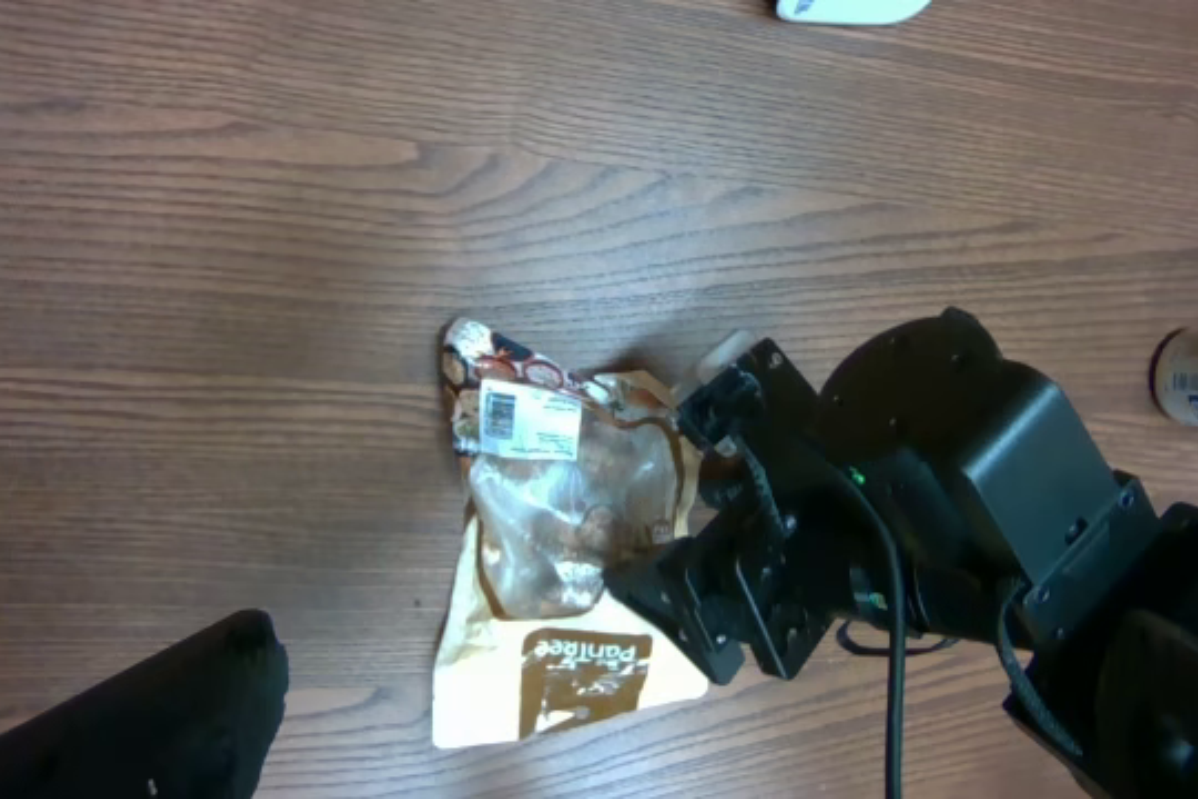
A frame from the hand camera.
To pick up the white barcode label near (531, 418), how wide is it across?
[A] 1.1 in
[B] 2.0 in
[B]
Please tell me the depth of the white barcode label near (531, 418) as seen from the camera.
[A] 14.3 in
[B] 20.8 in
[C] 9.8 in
[A]
